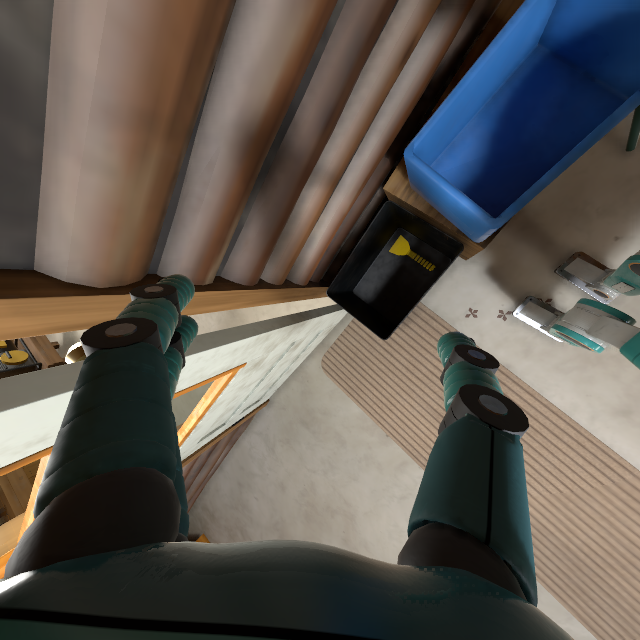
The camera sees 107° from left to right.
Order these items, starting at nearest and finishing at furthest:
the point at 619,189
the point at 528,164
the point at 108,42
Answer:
the point at 108,42
the point at 528,164
the point at 619,189

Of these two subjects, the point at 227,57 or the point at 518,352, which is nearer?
the point at 227,57

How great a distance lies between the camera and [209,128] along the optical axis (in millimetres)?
329

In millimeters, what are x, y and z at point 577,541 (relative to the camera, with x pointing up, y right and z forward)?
(-940, 1093, 995)

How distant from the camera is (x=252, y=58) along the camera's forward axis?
30.0cm

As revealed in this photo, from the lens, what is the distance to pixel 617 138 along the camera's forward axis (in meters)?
0.797

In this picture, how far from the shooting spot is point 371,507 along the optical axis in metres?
1.404

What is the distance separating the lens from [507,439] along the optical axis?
64mm

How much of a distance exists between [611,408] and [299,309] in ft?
4.609

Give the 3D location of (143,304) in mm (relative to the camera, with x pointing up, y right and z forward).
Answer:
(6, -63, 83)

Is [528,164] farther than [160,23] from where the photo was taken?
Yes

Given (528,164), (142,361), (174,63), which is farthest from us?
(528,164)

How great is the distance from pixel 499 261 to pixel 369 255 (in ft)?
1.752

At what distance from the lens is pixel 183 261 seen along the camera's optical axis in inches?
16.44

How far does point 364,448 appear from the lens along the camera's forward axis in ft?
4.488

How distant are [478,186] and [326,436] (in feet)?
4.682

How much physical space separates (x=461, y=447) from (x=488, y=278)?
118.3 centimetres

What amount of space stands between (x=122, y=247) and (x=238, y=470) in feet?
6.759

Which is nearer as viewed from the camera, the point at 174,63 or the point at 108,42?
the point at 108,42

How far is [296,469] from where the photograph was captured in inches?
63.44

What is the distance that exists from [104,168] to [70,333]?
3.785m

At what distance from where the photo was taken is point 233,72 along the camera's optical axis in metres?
0.304

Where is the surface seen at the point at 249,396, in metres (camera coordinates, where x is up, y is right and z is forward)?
(-0.348, -0.321, 1.068)
